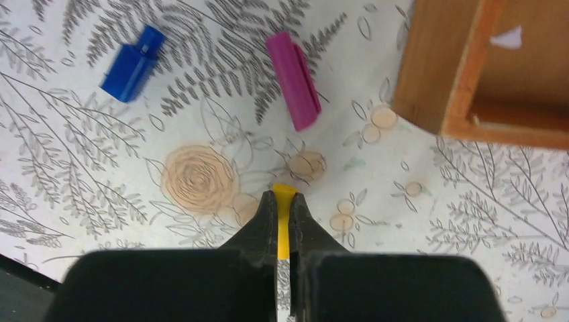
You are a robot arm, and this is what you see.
Prompt: From the image, estimate how long the blue cap @ [137, 57] really is.
(A) 0.02 meters
(B) 0.03 meters
(C) 0.01 meters
Response: (B)

Prompt: Sanity check: how long is the pink cap @ [285, 51] really?
(A) 0.06 meters
(B) 0.09 meters
(C) 0.04 meters
Response: (C)

Prompt: What depth does the camera see the floral cloth @ [145, 174] at?
(A) 0.36 meters
(B) 0.23 meters
(C) 0.15 meters
Response: (C)

